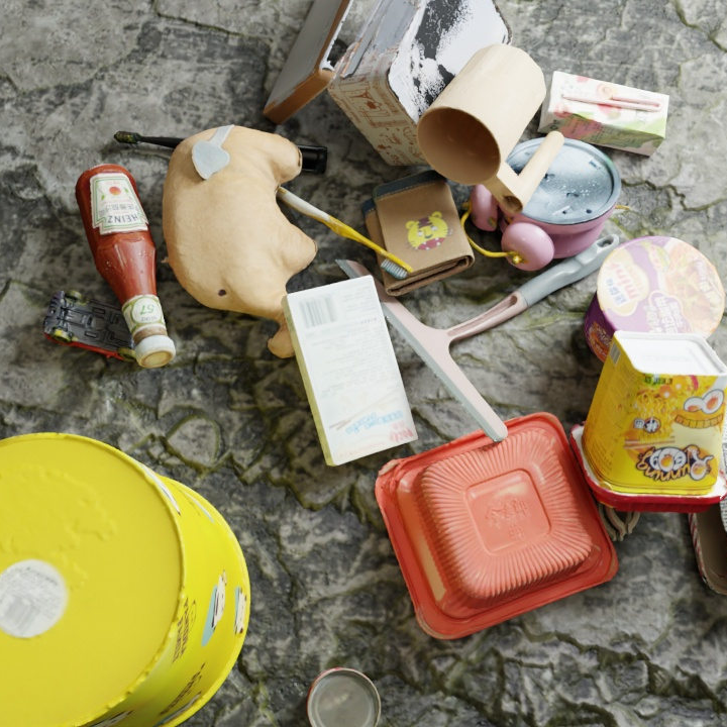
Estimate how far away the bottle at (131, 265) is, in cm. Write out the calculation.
Edge pixels: (99, 164), (159, 367)
Real span ≈ 19.4 cm
Span in pixels = sqrt((159 - 99)^2 + (367 - 164)^2) = 212 px
Focal length ≈ 930 px
Distance from the camera = focal length * real span / span in pixels = 930 * 19.4 / 212 = 85.1 cm
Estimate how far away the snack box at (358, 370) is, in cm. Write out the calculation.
Edge pixels: (325, 285), (373, 454)
Real span ≈ 15.8 cm
Span in pixels = sqrt((373 - 325)^2 + (454 - 285)^2) = 176 px
Distance from the camera = focal length * real span / span in pixels = 930 * 15.8 / 176 = 83.5 cm
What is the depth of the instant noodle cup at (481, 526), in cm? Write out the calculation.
Edge pixels: (397, 560), (590, 492)
Real span ≈ 17.6 cm
Span in pixels = sqrt((590 - 397)^2 + (560 - 492)^2) = 205 px
Distance from the camera = focal length * real span / span in pixels = 930 * 17.6 / 205 = 79.8 cm
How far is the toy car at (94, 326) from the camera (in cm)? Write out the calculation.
Edge pixels: (44, 317), (132, 342)
Real span ≈ 8.4 cm
Span in pixels = sqrt((132 - 44)^2 + (342 - 317)^2) = 91 px
Distance from the camera = focal length * real span / span in pixels = 930 * 8.4 / 91 = 85.8 cm
